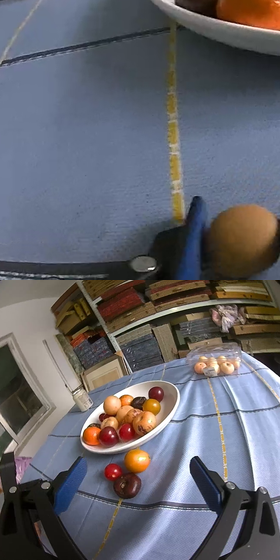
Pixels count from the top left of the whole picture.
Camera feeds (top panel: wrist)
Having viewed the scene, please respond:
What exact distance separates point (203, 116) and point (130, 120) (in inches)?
1.58

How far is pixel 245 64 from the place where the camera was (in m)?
0.177

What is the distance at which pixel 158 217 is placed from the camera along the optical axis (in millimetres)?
133

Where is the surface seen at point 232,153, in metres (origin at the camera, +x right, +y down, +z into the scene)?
(0.043, 0.007, 0.141)

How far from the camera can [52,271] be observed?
13.0cm

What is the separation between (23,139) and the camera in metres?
0.185

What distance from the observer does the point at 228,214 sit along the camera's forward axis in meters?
0.103

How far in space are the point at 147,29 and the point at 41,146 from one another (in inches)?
4.51

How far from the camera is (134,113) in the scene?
0.174 m

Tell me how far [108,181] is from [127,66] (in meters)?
0.084

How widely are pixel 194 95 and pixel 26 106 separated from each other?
0.377 feet

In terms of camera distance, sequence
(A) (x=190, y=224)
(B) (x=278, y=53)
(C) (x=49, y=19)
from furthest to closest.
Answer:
(C) (x=49, y=19) → (B) (x=278, y=53) → (A) (x=190, y=224)

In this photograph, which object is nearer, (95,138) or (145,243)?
(145,243)

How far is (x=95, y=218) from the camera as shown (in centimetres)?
14.1

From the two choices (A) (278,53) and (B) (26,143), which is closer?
(A) (278,53)

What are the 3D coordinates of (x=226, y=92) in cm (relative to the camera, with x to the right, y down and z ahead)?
(4.7, -2.6, 16.6)

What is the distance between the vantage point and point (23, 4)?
12.98 inches
